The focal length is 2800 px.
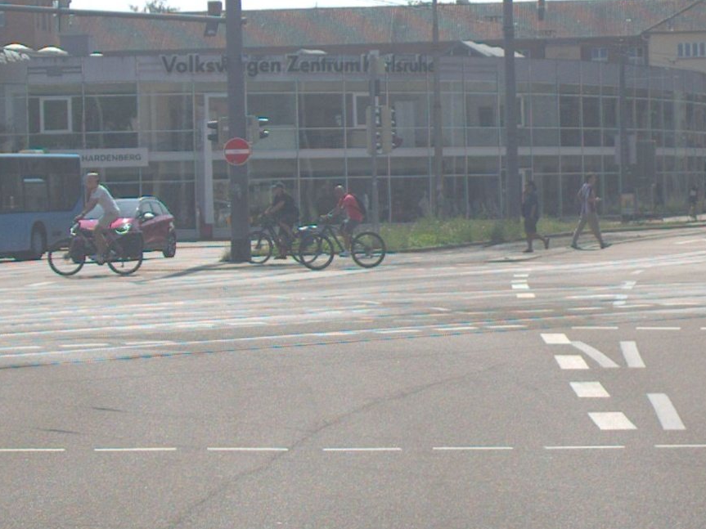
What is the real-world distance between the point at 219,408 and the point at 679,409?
11.1ft

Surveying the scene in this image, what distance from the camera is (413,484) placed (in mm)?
15263

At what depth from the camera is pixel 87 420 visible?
1963cm

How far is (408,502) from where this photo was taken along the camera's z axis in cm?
1416

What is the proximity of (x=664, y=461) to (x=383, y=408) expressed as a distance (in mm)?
4284

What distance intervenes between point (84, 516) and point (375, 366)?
37.2 feet

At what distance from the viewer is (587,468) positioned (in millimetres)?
16023

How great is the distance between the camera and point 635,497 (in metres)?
14.6

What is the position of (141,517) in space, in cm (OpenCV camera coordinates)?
(-103, 122, 1362)

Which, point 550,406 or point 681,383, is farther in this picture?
point 681,383

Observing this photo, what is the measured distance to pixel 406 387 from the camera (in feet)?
73.9

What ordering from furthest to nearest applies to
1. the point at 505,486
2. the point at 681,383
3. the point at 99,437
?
the point at 681,383 > the point at 99,437 > the point at 505,486

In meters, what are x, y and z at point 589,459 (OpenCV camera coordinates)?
(1.40, 1.16, 16.70)

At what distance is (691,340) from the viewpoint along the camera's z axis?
27.9m

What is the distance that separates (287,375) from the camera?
24.0m

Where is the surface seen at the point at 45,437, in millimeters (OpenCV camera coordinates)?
(-1994, 1114, 18165)

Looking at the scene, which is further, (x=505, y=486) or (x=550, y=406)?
(x=550, y=406)

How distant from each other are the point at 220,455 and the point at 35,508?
307cm

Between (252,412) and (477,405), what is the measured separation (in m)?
1.76

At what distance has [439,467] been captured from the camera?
640 inches

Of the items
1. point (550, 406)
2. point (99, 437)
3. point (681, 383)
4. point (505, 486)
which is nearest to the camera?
point (505, 486)

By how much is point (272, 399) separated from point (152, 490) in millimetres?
6459
